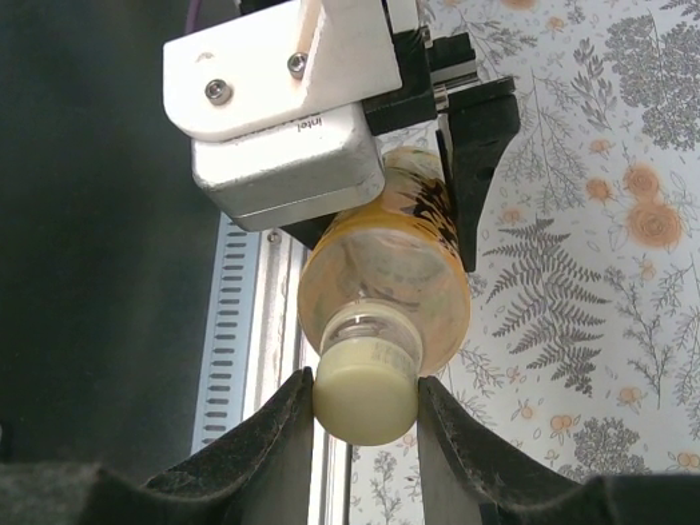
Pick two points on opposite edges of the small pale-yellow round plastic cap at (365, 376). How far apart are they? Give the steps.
Real size ~ 3.0 cm
Opposite edges: (365, 337), (365, 445)
Apparent size = 445 - 337 = 108 px
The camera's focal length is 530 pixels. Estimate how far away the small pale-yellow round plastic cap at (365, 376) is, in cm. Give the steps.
Depth = focal length * real size / apparent size = 530 * 3.0 / 108 = 14.7 cm
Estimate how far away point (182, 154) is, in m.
0.516
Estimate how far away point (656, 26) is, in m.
0.511
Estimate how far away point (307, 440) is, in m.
0.112
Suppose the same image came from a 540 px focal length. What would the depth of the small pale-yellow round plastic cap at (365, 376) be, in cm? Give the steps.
Depth = focal length * real size / apparent size = 540 * 3.0 / 108 = 15.0 cm
